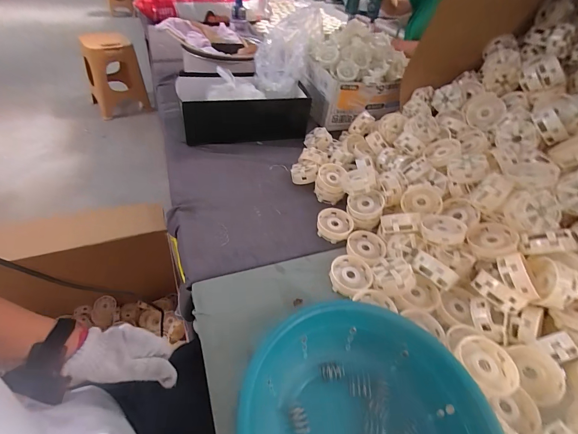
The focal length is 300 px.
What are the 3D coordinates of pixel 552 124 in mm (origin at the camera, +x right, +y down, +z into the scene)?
(464, -164, 554)

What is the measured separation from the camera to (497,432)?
0.336 m

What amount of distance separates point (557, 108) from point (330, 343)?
64.2 centimetres

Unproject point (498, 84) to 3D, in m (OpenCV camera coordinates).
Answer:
(0.463, -0.296, 0.683)

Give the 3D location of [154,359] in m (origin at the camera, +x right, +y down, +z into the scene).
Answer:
(-0.182, 0.191, 0.399)

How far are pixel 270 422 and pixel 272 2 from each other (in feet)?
9.111

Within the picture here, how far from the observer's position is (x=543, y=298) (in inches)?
17.47

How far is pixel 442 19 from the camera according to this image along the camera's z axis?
615mm

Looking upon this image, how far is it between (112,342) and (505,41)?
37.07 inches

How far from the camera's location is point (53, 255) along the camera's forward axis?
867 millimetres

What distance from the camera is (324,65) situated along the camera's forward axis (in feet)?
2.631

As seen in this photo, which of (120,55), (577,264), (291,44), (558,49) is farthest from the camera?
(120,55)

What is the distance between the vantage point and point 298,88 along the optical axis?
87.0cm

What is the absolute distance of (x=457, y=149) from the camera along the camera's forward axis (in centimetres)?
60.4

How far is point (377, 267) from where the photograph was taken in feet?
1.702

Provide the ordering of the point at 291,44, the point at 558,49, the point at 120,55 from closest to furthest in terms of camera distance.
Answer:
the point at 558,49 < the point at 291,44 < the point at 120,55

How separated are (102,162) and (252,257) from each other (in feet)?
5.523

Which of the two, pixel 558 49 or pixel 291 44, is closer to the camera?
pixel 558 49

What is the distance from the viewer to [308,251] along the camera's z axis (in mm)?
557

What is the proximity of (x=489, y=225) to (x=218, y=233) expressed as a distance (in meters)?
0.472

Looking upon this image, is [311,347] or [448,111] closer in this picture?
[311,347]

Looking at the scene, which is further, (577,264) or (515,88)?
(515,88)

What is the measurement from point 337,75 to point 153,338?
0.708 metres
